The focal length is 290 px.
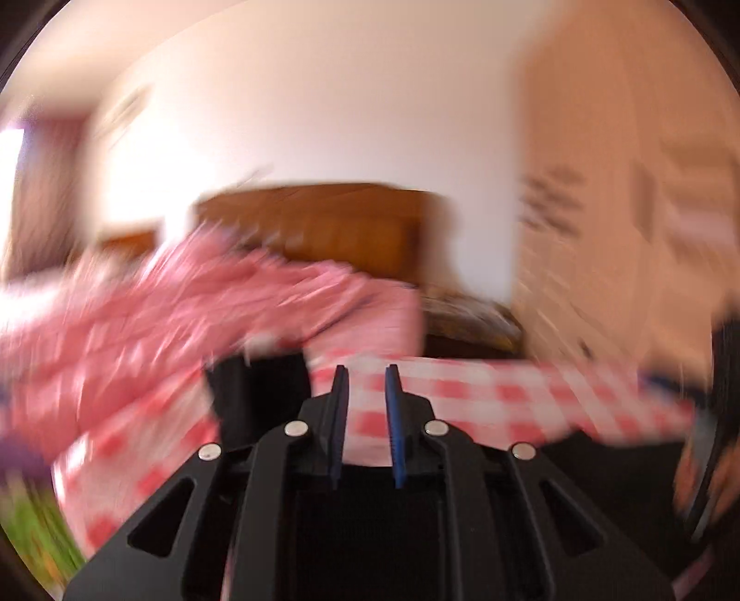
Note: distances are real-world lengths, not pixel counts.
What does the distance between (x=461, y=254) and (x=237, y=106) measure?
209.9cm

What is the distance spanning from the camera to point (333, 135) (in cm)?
169.0

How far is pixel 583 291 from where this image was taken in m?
0.897

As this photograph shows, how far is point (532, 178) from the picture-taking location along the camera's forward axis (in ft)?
4.564

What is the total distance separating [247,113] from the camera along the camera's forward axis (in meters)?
1.729

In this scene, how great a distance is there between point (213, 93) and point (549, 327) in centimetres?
301.6

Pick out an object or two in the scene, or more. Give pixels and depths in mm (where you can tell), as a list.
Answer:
- rumpled pink quilt (185, 304): 902 mm
- pale wardrobe (624, 185)
- checked cloth (484, 397): 458 mm
- brown padded headboard (333, 222): 1716 mm

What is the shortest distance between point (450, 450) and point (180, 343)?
0.720 m

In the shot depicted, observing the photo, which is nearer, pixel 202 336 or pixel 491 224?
pixel 202 336

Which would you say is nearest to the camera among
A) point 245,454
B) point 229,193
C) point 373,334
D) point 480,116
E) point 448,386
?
point 245,454

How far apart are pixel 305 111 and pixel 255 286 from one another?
1.378 metres

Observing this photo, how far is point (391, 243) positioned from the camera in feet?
5.469

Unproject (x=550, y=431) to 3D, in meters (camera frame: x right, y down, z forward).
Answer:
(0.291, 0.201, 0.356)

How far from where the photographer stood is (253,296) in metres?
1.057

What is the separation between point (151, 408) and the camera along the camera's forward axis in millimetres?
341

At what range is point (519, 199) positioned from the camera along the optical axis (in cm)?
159.7

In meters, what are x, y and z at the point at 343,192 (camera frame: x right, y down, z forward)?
(-0.154, -0.711, 1.701)

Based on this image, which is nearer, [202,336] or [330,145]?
[202,336]
